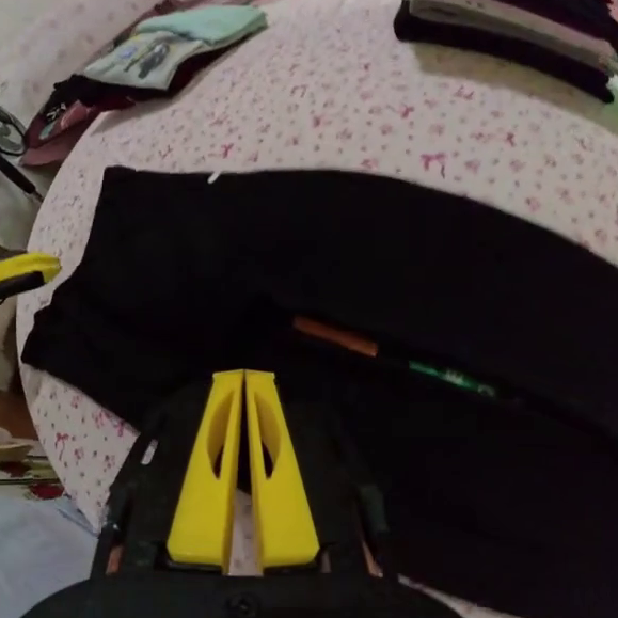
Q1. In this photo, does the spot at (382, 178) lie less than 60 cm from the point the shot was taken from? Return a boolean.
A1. True

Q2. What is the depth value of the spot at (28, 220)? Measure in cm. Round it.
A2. 110 cm.

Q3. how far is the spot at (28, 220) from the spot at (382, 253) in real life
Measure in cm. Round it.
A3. 180 cm.

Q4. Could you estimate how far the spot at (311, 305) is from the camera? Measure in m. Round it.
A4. 0.20 m.

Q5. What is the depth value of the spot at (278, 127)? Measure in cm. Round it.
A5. 30 cm.

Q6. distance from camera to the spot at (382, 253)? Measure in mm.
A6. 204 mm.

